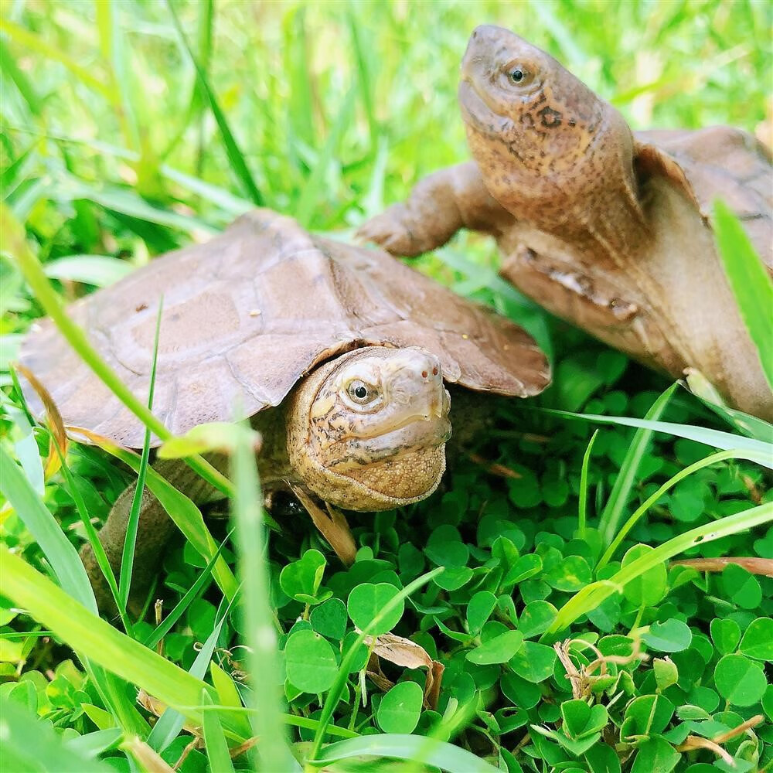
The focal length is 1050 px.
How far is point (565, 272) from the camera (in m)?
0.31
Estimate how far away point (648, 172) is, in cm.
30.2
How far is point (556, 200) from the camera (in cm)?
29.9
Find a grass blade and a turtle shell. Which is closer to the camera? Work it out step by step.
Grass blade: pixel (139, 486), depth ≈ 22.5 cm
Turtle shell: pixel (263, 329), depth ≈ 26.8 cm
Comparison: 22.5 < 26.8
Closer: grass blade
